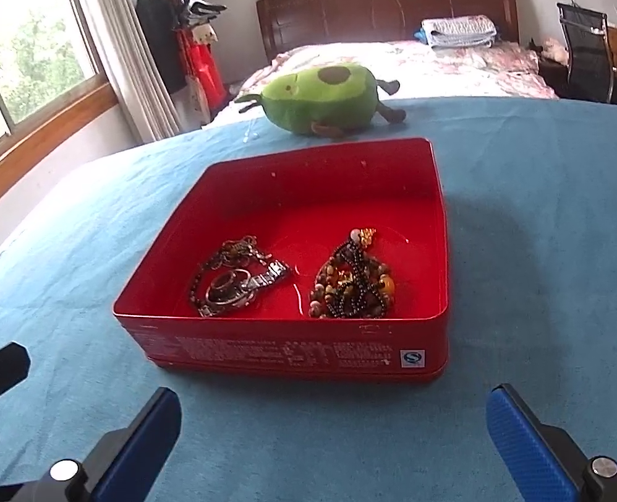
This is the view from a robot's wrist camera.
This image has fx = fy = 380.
- Need to know the nearer one: the red tin box at 284,354 or the green avocado plush toy at 324,100.
= red tin box
- The point at 41,70 is how far from the camera? (in cm) Leave out the unit.
= 143.0
- Verify: the point at 495,319 has smaller depth from the camera than the point at 36,232.
= Yes.
- How far from the camera would you say the point at 217,456 is? (in cm) Leave out the unit.
= 23.0
- What's nearer the camera in this picture, the point at 421,164 or the point at 524,444?
= point at 524,444
- Need depth of the point at 110,212 from the camera. (in cm) Leave out the unit.
= 59.0
- What's the 3D distance the green avocado plush toy at 324,100 to the red tin box at 284,354? (in cm) Leave out the unit.
= 40.8
- how far away is the point at 421,164 from the point at 36,232
(in cm) Leave out the unit.
= 73.8
